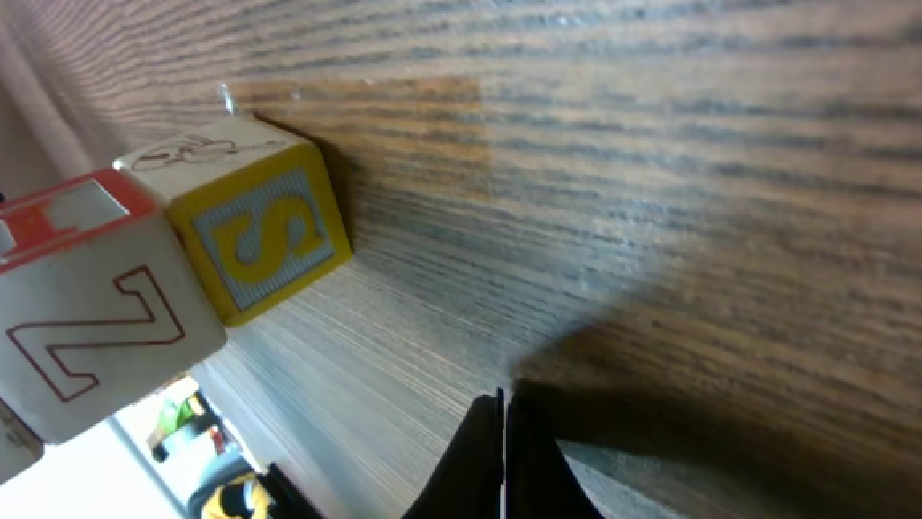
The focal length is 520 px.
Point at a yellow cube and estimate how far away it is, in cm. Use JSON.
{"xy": [236, 180], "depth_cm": 9.3}
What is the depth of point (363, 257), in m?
0.114
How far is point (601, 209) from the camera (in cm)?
6.0
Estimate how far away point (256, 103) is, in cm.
11.5
